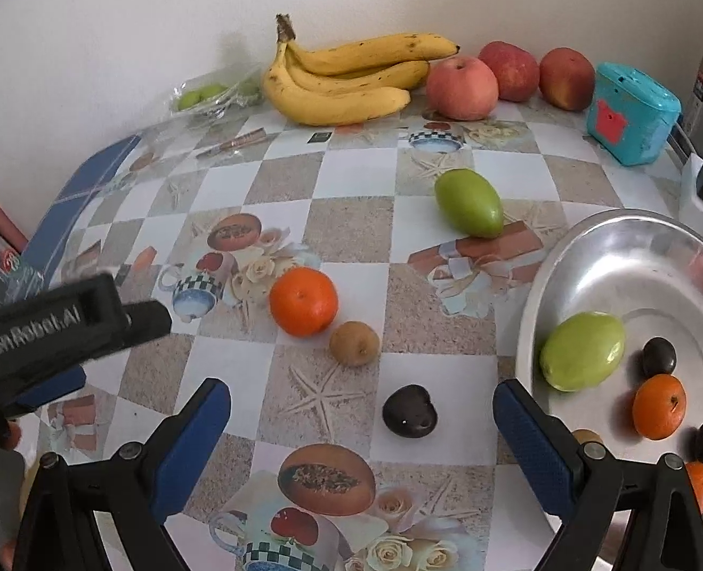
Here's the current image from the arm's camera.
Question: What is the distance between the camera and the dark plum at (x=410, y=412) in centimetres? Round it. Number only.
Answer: 15

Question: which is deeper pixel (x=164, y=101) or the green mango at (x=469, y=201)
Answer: pixel (x=164, y=101)

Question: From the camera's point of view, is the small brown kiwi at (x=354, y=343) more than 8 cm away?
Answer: Yes

